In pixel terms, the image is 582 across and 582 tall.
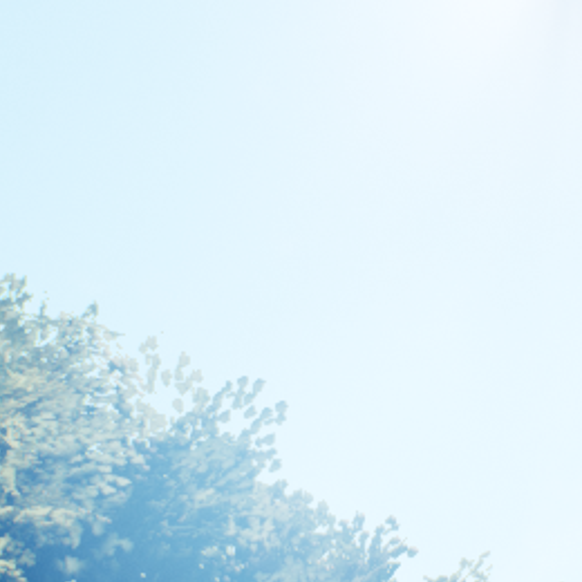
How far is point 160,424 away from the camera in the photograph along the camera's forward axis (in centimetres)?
3053

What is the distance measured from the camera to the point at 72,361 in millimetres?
24619

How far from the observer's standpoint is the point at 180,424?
30.0 metres

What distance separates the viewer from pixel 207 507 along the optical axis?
934 inches

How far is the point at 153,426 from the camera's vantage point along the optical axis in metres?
30.7

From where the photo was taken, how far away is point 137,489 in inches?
985

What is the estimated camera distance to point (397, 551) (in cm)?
3222

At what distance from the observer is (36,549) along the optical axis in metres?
21.3

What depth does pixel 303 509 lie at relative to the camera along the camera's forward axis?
106ft
